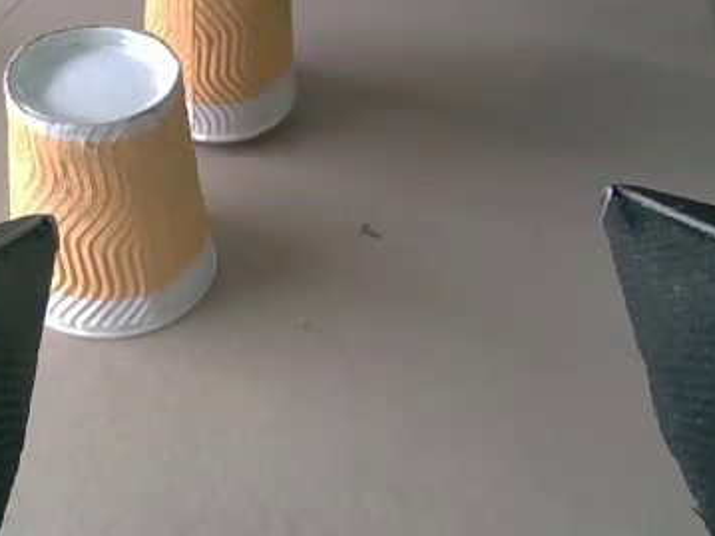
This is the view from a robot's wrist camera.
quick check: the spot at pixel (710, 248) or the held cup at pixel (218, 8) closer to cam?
Should be the spot at pixel (710, 248).
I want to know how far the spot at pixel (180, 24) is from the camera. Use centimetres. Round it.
Roughly 29cm from the viewpoint.
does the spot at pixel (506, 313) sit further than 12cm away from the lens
Yes.
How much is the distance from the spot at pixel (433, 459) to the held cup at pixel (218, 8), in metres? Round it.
It's about 0.17m.
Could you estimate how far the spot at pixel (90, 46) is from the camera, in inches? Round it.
Roughly 9in from the viewpoint.
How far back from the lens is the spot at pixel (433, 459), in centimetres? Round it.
Depth: 25cm.
